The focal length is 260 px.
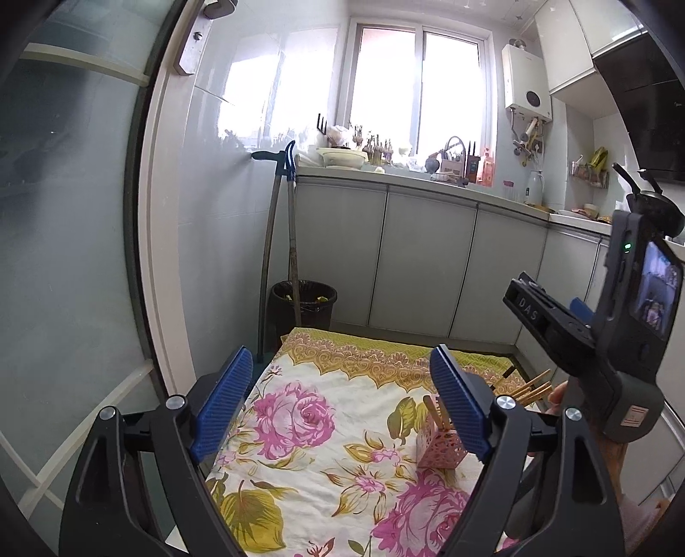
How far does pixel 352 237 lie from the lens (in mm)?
1125

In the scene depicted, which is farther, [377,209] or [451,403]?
[377,209]

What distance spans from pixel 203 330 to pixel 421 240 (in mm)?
895

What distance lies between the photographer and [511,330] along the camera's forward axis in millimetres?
1145

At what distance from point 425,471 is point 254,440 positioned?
268 mm

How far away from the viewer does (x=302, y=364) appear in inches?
21.24

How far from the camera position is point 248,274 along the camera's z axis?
0.812 m

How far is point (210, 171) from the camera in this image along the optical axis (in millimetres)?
519

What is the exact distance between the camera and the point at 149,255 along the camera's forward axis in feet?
0.846

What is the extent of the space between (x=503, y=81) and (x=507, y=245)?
128.0 cm

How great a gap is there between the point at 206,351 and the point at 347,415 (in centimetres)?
41.2

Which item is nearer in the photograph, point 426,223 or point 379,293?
point 426,223

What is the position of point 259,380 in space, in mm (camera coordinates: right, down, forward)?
(-168, 203, 488)

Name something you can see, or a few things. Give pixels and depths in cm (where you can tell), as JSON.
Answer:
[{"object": "black waste bin", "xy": [304, 302]}, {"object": "floral cloth", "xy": [325, 433], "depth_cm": 37.7}]

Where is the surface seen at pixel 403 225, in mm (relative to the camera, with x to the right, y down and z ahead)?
(256, -231, 1079)

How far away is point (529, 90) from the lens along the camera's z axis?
1.042 m

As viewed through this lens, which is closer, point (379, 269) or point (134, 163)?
point (134, 163)

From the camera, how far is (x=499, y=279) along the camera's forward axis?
107.9cm
